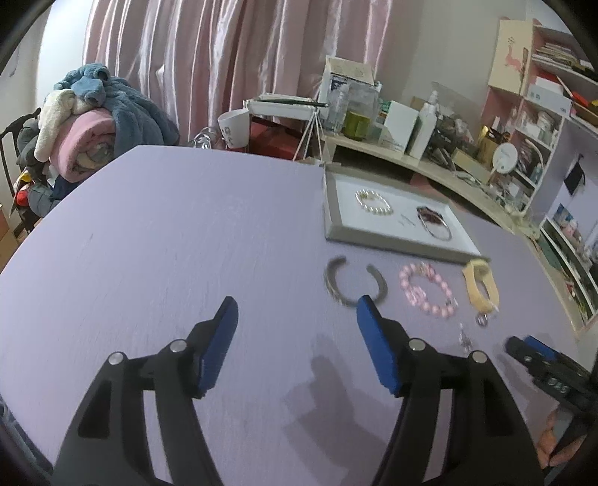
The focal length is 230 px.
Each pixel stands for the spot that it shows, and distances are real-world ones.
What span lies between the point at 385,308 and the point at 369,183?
0.278 metres

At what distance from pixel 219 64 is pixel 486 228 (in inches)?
45.14

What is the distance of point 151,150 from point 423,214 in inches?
23.86

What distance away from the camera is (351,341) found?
0.191 meters

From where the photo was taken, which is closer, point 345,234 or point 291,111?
point 345,234

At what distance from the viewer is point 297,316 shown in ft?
0.664

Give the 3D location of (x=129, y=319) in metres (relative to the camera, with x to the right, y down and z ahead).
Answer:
(-0.155, 0.069, 0.160)

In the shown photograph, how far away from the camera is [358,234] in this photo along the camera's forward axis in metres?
0.277

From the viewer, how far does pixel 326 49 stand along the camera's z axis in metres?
0.765

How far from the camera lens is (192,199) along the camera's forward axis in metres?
0.307

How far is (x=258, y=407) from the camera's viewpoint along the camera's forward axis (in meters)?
0.136

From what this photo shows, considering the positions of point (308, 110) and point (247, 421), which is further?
point (308, 110)

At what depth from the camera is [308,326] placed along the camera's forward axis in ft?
0.646

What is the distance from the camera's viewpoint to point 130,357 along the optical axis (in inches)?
5.34

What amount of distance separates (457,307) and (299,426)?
23.9cm

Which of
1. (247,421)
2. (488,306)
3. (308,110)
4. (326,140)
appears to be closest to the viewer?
(247,421)

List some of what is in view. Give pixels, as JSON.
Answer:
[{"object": "white floor", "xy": [377, 225]}]

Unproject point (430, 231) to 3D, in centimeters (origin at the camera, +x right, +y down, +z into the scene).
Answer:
(22.8, -2.2, 35.1)
